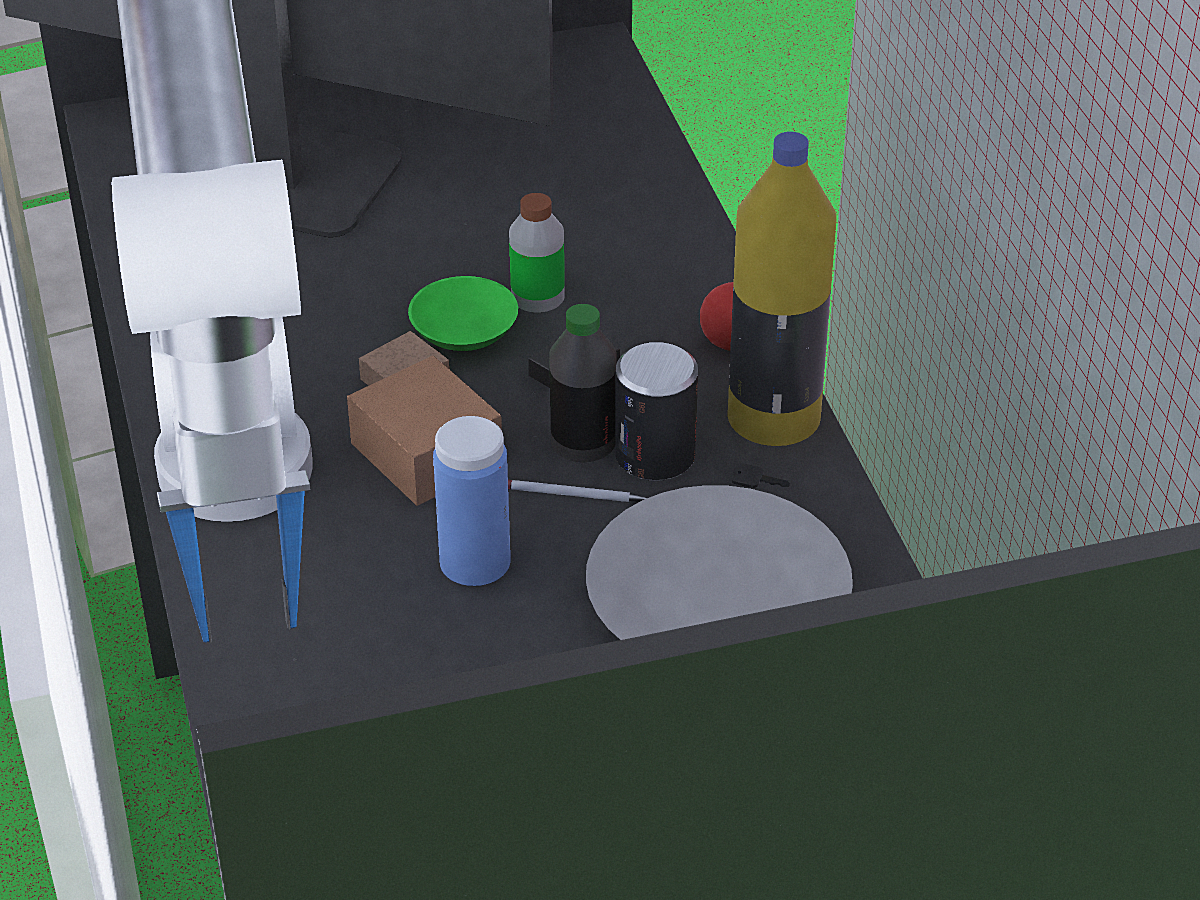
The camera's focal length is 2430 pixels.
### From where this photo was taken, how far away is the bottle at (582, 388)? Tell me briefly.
2.19 meters or so.

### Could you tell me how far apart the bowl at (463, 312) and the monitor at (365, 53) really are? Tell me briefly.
Roughly 0.28 meters.

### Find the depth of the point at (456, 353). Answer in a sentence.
The camera is 2.36 meters from the point at (456, 353).

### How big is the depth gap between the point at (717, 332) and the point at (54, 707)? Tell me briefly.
1.08 meters more distance.

